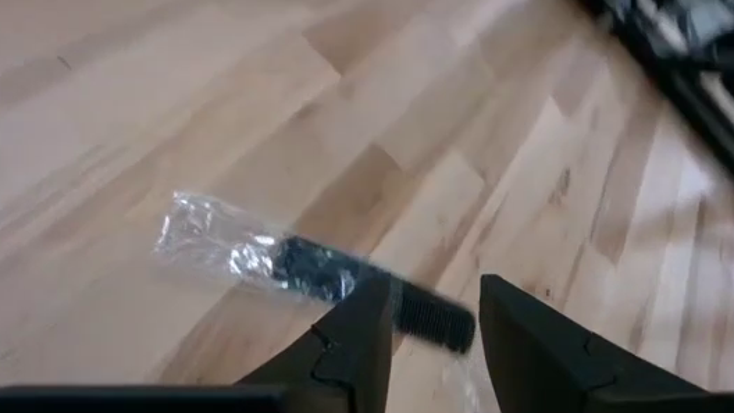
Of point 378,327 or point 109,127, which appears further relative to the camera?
point 109,127

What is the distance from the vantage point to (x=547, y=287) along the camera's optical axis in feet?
1.049

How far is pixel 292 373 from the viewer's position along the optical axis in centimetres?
6.1

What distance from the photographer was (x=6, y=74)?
0.206m

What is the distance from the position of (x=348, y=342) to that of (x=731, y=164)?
681 mm

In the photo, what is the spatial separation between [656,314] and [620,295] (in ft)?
0.163

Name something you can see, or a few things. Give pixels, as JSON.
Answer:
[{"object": "clear wrapper", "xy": [316, 262]}]

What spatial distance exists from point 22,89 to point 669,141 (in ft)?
1.940

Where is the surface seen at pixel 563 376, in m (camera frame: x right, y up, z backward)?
(0.028, -0.024, -0.061)

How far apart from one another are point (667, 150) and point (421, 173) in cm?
37.2

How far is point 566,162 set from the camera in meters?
0.390

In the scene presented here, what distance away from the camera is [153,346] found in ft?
0.633

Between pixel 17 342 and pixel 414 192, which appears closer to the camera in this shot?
pixel 17 342

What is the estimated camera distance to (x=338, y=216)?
0.259m

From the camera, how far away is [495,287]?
9.4 centimetres

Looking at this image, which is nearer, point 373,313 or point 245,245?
point 373,313

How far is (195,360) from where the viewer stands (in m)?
0.198

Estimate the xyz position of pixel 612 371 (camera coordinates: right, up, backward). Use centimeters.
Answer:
(3.4, -2.3, -5.9)
